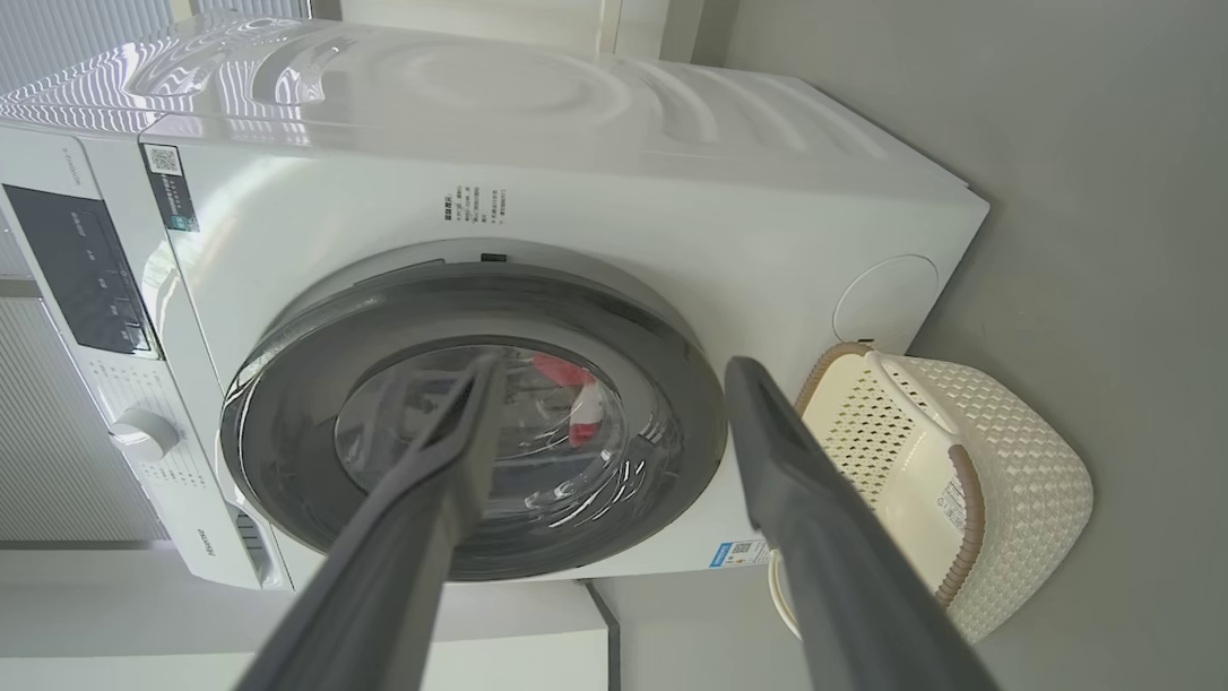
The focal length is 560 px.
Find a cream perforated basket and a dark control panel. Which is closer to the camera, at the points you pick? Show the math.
Cream perforated basket: at (1015, 476), depth ~ 39.0 cm
Dark control panel: at (83, 268), depth ~ 43.2 cm
Depths: 39.0 < 43.2
Answer: cream perforated basket
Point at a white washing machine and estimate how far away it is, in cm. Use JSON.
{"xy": [553, 161], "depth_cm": 43.1}
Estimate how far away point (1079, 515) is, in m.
0.400
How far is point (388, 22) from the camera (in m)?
1.254
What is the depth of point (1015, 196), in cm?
50.5
